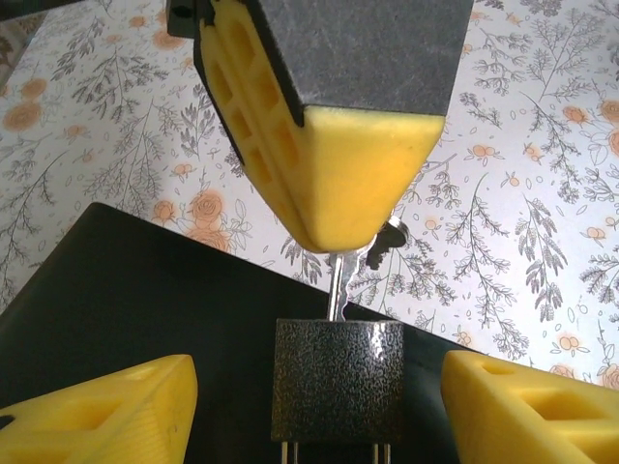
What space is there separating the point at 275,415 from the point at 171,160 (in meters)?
0.324

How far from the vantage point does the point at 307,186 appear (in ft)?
0.271

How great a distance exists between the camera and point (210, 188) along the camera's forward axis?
0.346 m

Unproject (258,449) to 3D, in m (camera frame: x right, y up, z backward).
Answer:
(-0.015, -0.060, -0.104)

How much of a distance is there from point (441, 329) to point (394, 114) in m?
0.240

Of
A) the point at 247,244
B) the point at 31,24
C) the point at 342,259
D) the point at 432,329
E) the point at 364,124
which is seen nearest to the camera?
the point at 364,124

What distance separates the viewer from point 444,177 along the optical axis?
1.114 feet

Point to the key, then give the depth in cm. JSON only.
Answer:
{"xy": [338, 275], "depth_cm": 9.9}

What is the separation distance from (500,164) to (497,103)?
7.5cm

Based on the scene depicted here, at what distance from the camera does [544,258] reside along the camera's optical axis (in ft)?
0.991

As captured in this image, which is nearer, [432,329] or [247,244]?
[432,329]

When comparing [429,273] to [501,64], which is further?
[501,64]

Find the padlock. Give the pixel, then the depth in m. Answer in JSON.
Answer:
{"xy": [337, 382], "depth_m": 0.086}

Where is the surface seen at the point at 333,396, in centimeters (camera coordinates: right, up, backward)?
(0.5, -3.7, -8.5)

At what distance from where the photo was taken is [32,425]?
0.062 metres

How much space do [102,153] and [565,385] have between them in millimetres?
410

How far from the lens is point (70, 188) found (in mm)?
354

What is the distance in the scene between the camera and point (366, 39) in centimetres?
7.5

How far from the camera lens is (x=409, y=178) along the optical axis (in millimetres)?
87
